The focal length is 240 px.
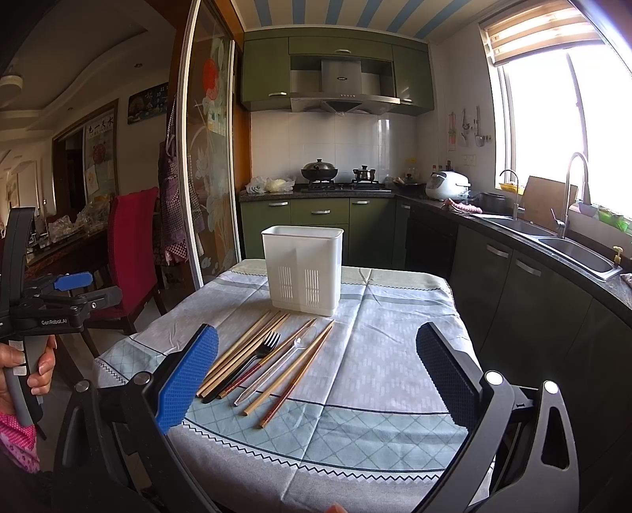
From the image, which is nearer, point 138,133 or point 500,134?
point 500,134

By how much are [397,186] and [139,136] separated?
287.2 cm

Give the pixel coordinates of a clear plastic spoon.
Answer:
(284,357)

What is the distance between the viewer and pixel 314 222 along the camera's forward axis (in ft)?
6.284

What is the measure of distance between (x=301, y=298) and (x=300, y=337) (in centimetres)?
8.5

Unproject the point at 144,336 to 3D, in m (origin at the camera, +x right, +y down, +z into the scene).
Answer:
(-0.330, 0.147, 0.375)

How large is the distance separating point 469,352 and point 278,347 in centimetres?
31.9

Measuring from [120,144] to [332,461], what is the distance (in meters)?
3.369

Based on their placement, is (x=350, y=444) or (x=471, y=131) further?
(x=471, y=131)

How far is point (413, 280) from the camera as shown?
58.0 cm

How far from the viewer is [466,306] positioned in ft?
3.298

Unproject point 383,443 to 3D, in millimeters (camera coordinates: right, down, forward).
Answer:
(77, 203, 205)

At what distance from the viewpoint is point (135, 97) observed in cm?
176.5

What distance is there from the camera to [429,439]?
7.79 inches

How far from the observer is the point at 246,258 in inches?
78.72

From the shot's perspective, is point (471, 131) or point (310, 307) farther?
point (471, 131)

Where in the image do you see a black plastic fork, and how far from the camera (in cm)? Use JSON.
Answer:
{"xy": [247, 363], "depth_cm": 33.5}

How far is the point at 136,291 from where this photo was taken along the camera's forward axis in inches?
39.46

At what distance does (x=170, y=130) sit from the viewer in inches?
41.76

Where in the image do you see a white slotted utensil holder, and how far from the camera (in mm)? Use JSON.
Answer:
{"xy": [303, 269], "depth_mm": 429}
